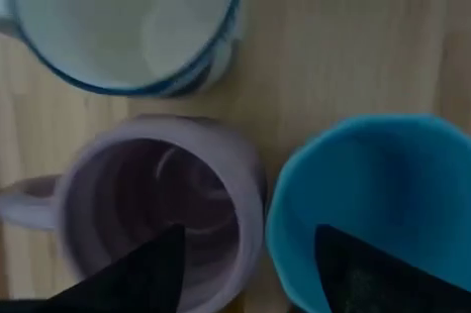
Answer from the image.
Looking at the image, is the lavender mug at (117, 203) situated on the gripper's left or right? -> Left.
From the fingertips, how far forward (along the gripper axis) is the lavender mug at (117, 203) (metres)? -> Roughly 0.040 metres.
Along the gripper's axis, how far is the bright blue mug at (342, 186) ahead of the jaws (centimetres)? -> Roughly 9.1 centimetres.
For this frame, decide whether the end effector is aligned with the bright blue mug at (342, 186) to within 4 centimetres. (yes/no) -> No.
